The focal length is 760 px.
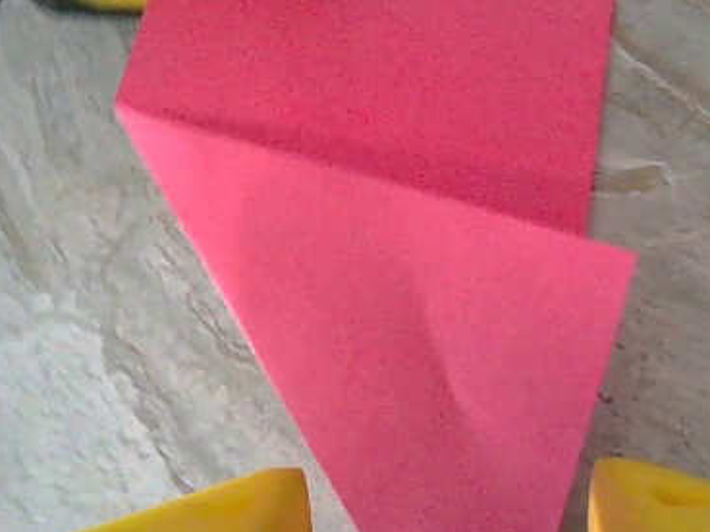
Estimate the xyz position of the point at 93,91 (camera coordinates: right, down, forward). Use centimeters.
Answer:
(-7.6, -5.2, 22.7)

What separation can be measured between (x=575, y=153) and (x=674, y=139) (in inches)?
0.84

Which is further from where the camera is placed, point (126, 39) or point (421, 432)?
point (126, 39)

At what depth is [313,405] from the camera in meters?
0.14

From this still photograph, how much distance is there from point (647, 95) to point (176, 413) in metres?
0.13

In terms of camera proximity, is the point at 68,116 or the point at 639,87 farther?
the point at 68,116

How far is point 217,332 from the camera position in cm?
18.9

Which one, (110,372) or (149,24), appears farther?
(110,372)

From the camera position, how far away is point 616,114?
16.1cm

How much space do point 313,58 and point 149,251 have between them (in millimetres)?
77

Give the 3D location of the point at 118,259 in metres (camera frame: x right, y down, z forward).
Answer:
(-0.062, -0.002, 0.207)

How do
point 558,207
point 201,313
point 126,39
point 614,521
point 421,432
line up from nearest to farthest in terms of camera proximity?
point 614,521 → point 421,432 → point 558,207 → point 201,313 → point 126,39

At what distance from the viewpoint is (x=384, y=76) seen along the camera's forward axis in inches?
6.16

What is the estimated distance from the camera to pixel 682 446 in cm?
14.0

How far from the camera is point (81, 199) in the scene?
0.716 feet

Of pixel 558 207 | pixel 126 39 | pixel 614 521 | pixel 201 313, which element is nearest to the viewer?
pixel 614 521

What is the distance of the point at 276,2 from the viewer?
153 millimetres

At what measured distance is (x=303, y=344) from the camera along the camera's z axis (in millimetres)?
142

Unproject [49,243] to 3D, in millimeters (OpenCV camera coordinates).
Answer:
(-84, -7, 219)

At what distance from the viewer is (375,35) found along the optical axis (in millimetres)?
157

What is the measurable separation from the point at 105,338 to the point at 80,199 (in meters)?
0.04

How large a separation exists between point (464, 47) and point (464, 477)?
0.293 feet

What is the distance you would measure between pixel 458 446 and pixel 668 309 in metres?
0.05
